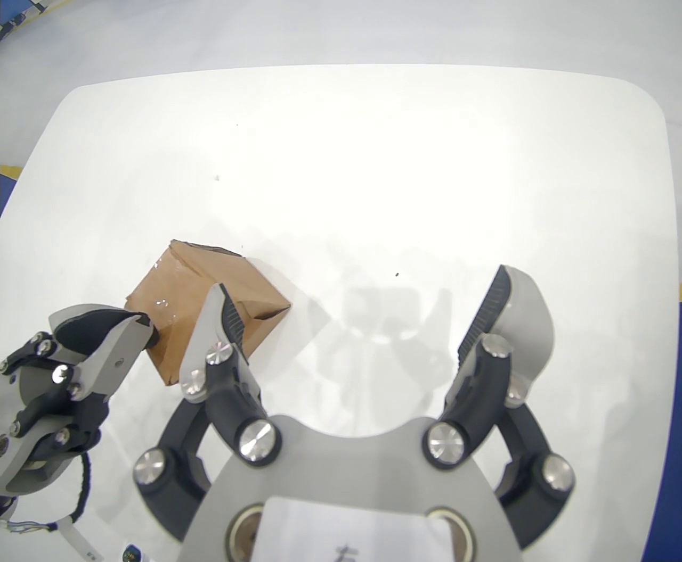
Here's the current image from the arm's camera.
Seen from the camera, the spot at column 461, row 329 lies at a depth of 0.22 metres.
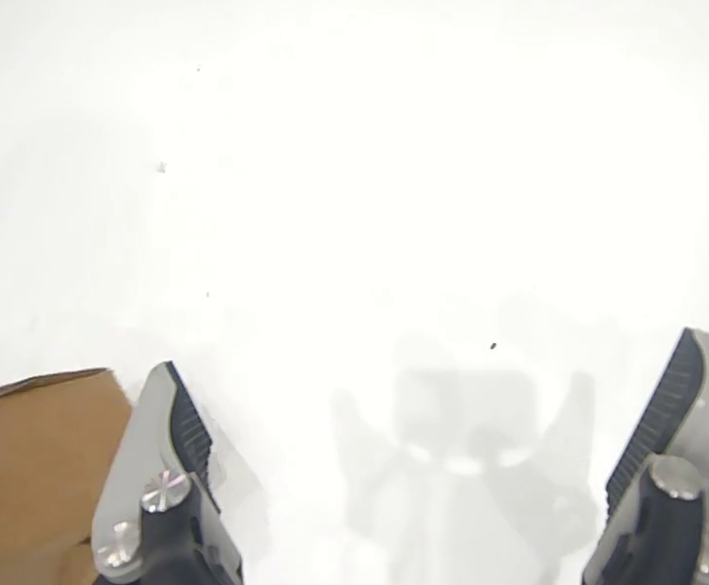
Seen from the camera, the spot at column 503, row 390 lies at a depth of 0.22 metres.
